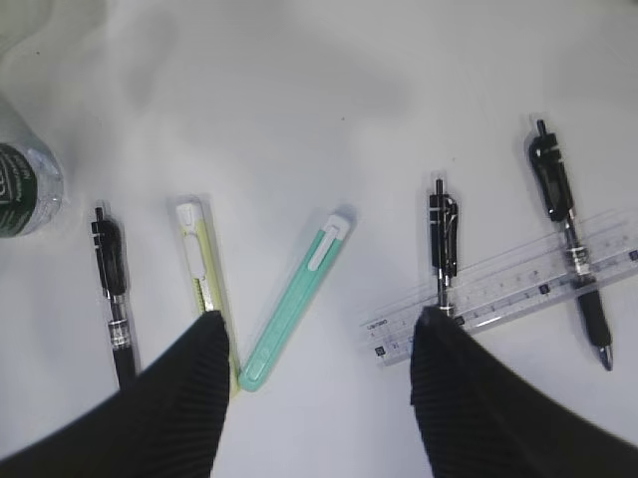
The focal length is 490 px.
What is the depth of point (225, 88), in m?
0.312
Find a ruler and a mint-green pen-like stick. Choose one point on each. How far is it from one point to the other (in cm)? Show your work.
Ruler: at (525, 279), depth ≈ 27.8 cm
Mint-green pen-like stick: at (322, 253), depth ≈ 29.3 cm
Gap across the image ≈ 11.5 cm
Depth gap = 29.3 − 27.8 = 1.5 cm
Distance = √(gap across the image² + depth gap²) = √(11.5² + 1.5²) = 11.6 cm
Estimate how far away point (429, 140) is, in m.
0.292
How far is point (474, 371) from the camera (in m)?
0.087
